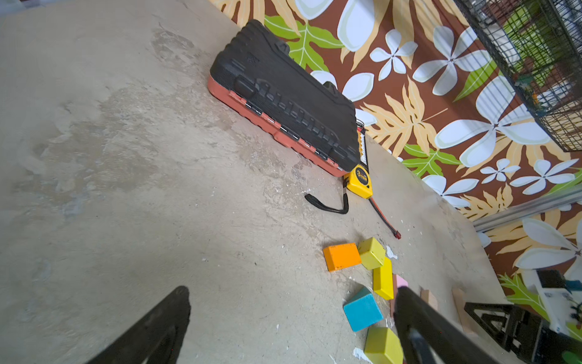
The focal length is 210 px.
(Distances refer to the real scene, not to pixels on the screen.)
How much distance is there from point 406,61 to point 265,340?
1.903 ft

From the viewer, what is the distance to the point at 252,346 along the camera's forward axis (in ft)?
0.621

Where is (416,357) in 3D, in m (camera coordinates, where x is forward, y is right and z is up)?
(0.080, 0.048, -0.063)

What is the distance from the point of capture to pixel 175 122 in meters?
0.252

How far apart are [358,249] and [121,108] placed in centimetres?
34.9

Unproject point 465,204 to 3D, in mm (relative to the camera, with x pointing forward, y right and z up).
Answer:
(763, 645, -77)

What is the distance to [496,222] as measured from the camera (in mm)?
766

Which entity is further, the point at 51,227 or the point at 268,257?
the point at 268,257

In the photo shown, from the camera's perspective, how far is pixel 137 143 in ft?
0.705

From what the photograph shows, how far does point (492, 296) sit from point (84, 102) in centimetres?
90.1

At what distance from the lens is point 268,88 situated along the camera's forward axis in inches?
11.59

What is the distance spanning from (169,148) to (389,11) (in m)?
0.494

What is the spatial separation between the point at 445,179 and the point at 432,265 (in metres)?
0.375

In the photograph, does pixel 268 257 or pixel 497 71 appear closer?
pixel 268 257

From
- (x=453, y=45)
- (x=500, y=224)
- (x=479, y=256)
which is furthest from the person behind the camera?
(x=500, y=224)

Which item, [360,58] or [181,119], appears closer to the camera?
[181,119]

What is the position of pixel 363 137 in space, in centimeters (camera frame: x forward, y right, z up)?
(51.5, 18.1, 10.3)

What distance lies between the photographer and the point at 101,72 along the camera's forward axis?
22.8 centimetres

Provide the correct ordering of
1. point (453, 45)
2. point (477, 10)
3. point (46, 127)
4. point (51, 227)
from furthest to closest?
point (453, 45) > point (477, 10) > point (46, 127) > point (51, 227)

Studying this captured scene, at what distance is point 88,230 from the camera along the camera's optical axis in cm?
16.3

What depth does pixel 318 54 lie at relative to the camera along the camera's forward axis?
1.670ft

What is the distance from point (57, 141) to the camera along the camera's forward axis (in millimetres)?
178

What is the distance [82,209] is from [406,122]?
0.674 meters
